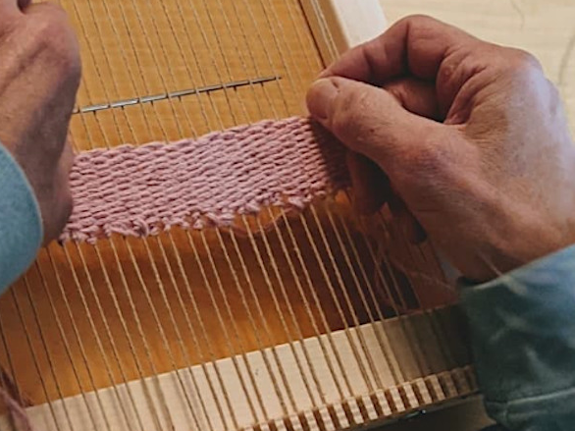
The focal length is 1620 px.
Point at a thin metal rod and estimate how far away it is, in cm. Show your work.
Position in the image: (174, 94)
Edge pixels: (74, 112), (280, 77)
Apparent span = √((280 − 74)² + (112 − 77)²) = 209 px
Actual span ≈ 8.5 cm
Distance from the camera = focal length × actual span ÷ apparent span = 1620 × 8.5 ÷ 209 = 65.9 cm
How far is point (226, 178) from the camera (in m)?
0.622
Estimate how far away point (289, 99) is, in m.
0.679
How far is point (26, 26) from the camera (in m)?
0.539
